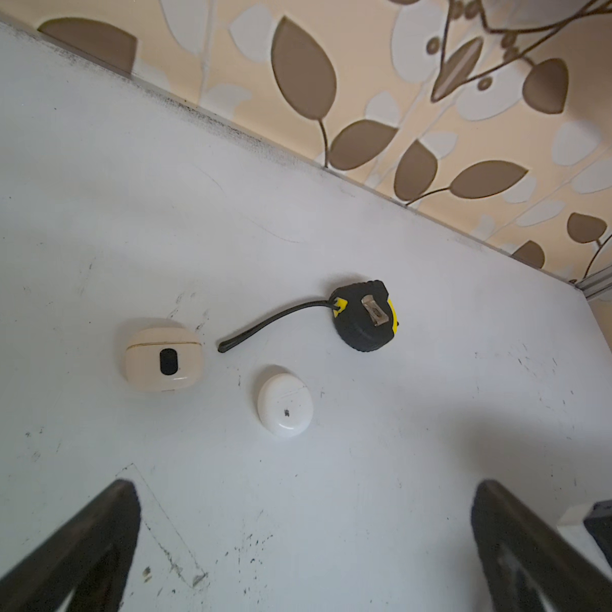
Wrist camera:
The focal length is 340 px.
### hey which is further back, the tape measure or the white case @ <284, 401>
Format: JSON
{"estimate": "tape measure"}

### Measure the width of the white case @ <284, 401> from the image. [cm] Format: JSON
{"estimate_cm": 4.7}

### depth of the cream case @ <161, 356>
[cm] Format: JSON
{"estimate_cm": 24.9}

